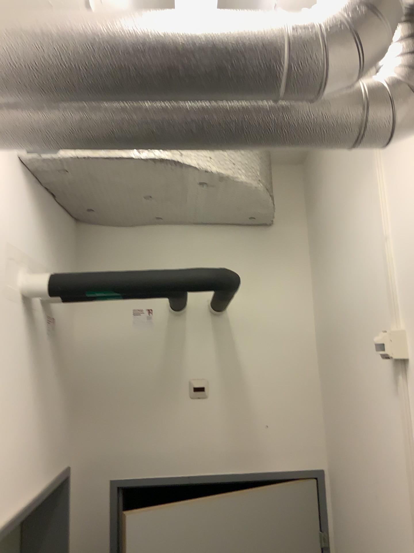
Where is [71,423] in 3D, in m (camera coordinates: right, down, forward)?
(-0.63, 0.71, 2.13)

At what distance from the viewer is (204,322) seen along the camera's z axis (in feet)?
7.42

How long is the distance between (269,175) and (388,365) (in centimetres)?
133

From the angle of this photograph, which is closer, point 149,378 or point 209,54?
point 209,54

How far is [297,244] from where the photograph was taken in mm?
2396

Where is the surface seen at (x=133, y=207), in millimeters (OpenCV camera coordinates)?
(-327, -285, 2074)

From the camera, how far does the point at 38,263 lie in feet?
5.56

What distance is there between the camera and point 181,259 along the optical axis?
2.30 m

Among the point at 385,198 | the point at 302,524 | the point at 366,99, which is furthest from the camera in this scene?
the point at 302,524

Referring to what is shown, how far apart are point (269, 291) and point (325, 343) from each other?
39 cm

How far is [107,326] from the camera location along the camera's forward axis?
87.8 inches

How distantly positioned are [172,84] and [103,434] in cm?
179

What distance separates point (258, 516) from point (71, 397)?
993 mm

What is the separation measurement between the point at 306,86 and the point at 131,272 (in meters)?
0.94

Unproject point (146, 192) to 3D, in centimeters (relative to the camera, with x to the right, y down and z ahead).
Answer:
(-24, -32, 188)

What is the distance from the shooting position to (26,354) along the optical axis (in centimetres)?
155

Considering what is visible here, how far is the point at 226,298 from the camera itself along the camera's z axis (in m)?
1.65

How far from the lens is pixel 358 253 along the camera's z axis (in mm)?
1682

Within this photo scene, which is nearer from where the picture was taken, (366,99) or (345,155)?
(366,99)

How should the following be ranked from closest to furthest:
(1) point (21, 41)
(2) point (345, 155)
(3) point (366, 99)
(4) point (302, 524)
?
1. (1) point (21, 41)
2. (3) point (366, 99)
3. (2) point (345, 155)
4. (4) point (302, 524)

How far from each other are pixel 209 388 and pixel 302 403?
1.51 feet

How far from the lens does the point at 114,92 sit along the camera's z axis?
810mm

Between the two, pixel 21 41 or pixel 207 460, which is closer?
pixel 21 41
